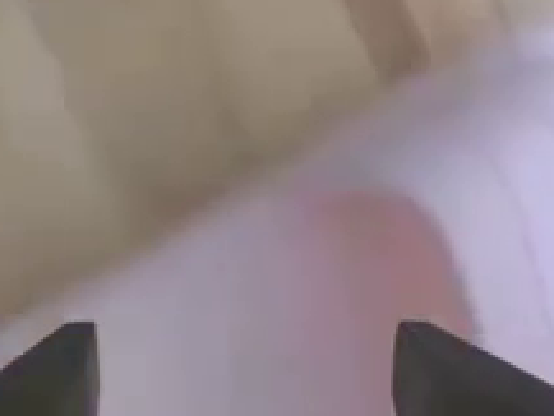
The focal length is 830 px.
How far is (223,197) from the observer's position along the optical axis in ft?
0.676

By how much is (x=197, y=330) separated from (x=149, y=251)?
0.024 metres

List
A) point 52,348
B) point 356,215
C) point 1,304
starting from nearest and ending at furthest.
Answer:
point 52,348 → point 1,304 → point 356,215

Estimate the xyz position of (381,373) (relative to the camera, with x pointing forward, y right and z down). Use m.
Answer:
(0.224, 0.027, 0.044)

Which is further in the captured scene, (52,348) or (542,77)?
(542,77)

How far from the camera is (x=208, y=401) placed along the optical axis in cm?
20.8

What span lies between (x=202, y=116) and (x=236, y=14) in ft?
0.087

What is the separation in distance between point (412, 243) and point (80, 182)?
89 mm

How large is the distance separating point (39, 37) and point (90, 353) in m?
0.114

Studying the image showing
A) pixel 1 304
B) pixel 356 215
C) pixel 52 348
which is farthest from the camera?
pixel 356 215

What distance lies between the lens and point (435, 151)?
0.227 meters

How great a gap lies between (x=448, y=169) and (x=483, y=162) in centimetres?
1.1

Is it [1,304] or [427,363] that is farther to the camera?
[1,304]

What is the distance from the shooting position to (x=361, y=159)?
0.219m

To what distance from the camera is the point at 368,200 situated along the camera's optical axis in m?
0.219

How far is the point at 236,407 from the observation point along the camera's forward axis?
0.211 metres

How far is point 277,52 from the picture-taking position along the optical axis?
0.685 ft

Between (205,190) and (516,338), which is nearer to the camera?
(205,190)

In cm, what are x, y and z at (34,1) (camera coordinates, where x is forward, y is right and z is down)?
(18.5, -5.6, -4.8)

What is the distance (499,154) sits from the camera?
0.765ft

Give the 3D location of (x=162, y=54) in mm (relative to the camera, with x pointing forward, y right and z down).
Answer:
(198, -28, -37)

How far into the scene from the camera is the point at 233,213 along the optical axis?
0.680 ft
